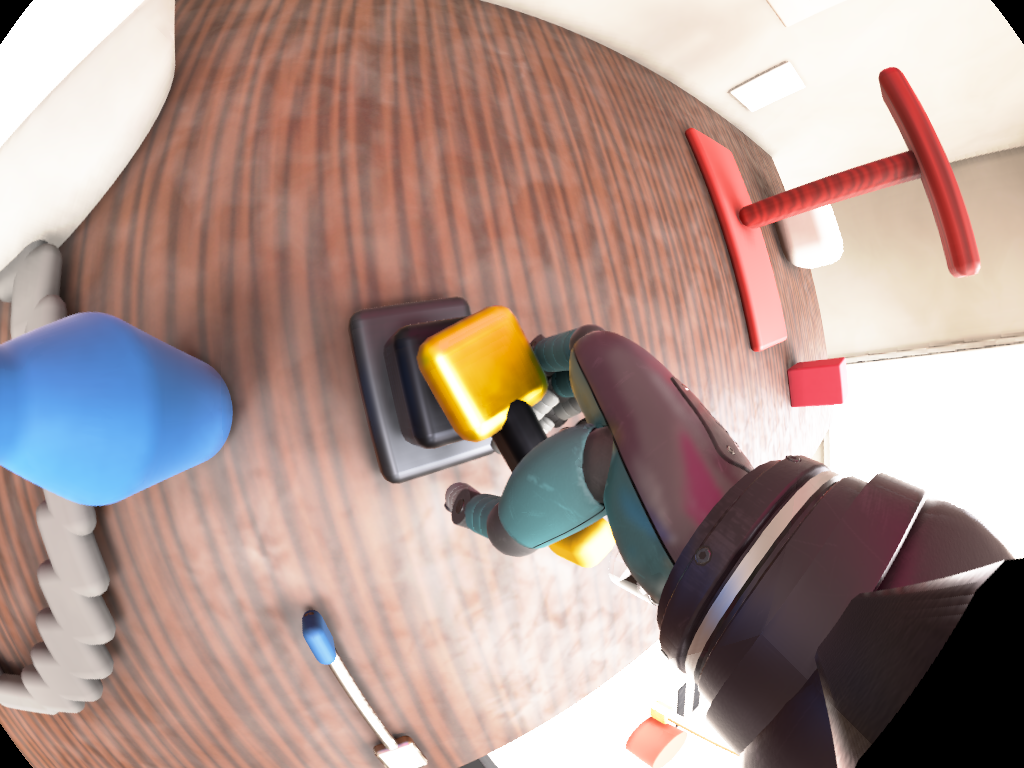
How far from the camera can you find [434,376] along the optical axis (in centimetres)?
15.0

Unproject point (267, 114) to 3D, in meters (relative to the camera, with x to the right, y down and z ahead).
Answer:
(-0.207, -0.228, 0.206)

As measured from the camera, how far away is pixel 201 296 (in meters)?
0.187

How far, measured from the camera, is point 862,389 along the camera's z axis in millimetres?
1290

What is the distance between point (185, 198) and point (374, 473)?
0.855 ft

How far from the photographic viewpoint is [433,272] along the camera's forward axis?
277 millimetres

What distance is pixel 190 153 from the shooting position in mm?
174

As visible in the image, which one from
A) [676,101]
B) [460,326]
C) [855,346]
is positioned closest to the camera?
[460,326]

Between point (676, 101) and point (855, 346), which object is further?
point (855, 346)

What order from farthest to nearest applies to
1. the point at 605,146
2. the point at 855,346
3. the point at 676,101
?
1. the point at 855,346
2. the point at 676,101
3. the point at 605,146

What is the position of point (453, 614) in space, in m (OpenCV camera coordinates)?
(-0.048, 0.190, 0.261)

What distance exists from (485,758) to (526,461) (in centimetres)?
94.6

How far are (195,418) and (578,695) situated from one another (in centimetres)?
45.4

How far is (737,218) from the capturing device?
1.752 feet

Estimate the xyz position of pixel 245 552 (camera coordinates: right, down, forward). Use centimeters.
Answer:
(-18.3, 11.6, 19.0)

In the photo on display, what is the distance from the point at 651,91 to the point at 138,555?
0.912m

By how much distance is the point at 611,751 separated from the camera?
149.6 cm

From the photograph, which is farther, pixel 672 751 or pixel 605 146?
pixel 672 751

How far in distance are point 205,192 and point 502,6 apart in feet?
1.632

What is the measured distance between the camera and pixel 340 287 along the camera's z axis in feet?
0.789

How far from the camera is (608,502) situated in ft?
0.287

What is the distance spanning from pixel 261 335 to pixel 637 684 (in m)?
2.471

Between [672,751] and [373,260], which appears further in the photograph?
[672,751]
